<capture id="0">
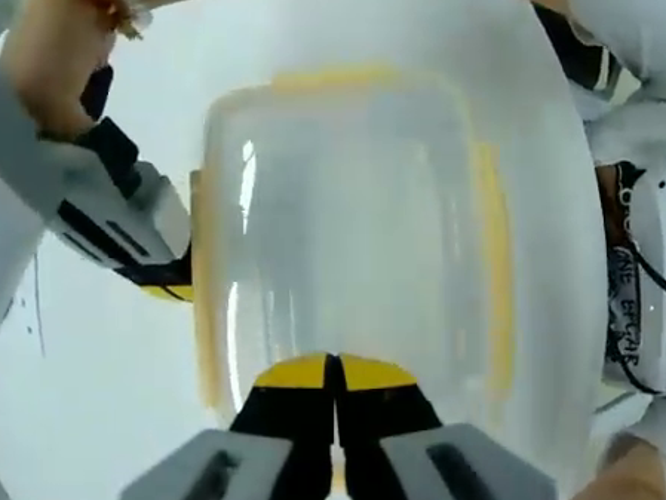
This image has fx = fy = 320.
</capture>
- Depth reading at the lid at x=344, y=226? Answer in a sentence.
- It's about 20.9cm away.
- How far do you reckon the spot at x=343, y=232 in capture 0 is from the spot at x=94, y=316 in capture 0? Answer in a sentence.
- It comes to 24.5cm.
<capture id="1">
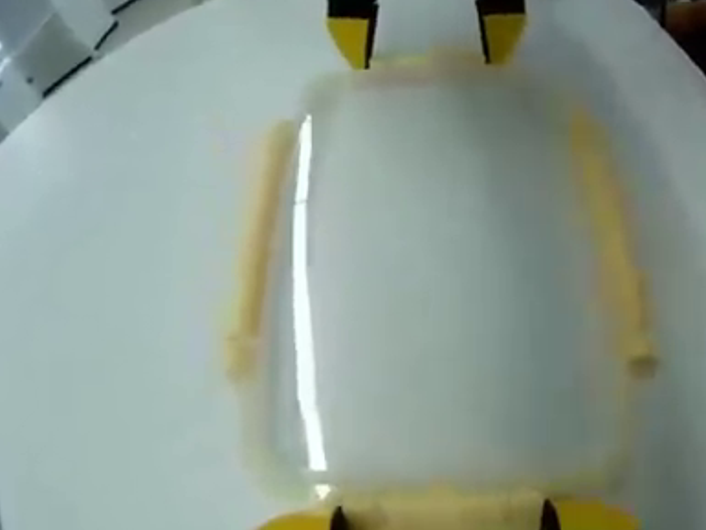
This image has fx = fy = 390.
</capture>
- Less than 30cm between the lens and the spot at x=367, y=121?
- Yes.
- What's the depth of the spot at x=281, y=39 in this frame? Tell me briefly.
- Estimated at 24.7cm.
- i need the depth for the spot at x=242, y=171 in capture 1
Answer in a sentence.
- It's roughly 18.9cm from the lens.
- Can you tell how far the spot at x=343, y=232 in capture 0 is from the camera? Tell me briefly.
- Close to 20.9cm.
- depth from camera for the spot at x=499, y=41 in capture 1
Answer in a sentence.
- It's roughly 16.0cm from the lens.
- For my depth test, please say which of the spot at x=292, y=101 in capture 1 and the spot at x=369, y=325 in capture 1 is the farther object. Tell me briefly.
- The spot at x=292, y=101 in capture 1, I'd say.
